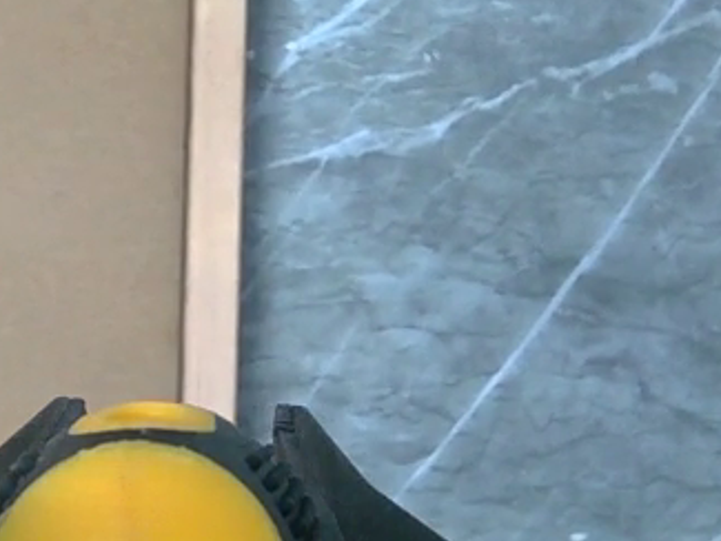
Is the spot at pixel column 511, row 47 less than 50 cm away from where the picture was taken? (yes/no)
Yes.
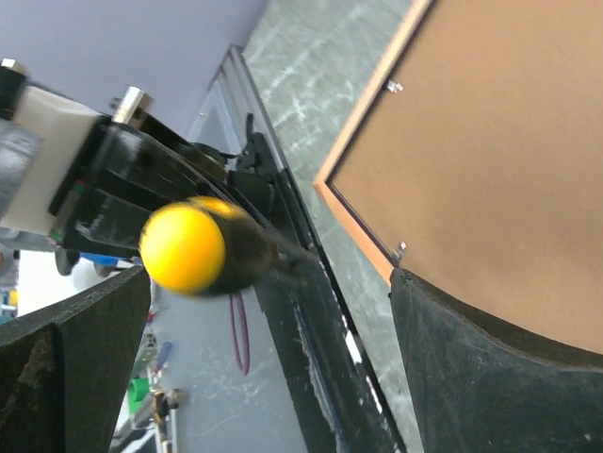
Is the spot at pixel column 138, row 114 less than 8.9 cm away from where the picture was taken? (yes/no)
No.
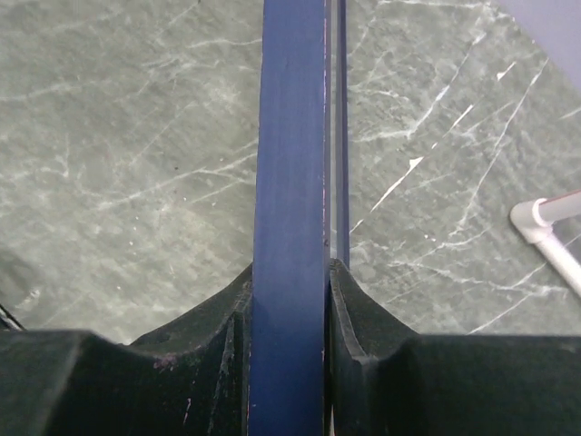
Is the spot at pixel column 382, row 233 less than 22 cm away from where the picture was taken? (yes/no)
No.
